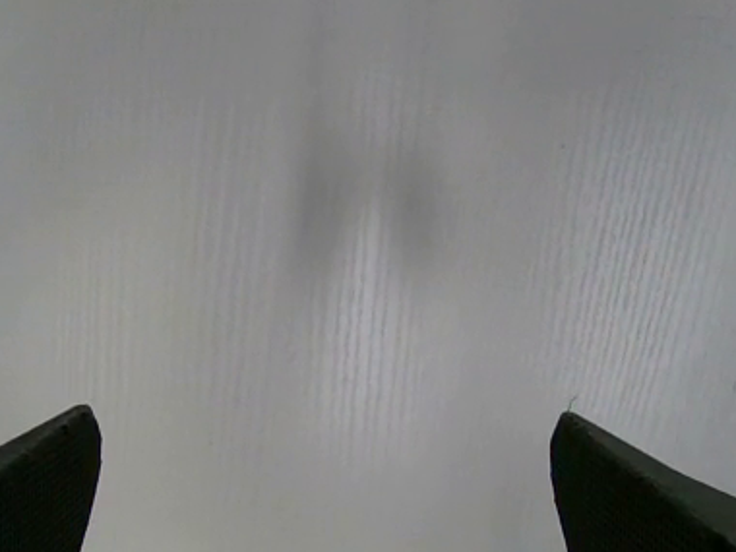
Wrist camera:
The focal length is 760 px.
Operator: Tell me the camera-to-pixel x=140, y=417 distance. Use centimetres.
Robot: About 32.9 cm.
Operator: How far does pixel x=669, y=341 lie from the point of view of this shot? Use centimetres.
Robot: About 29.5 cm.
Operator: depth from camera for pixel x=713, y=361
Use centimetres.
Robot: About 29.5 cm.
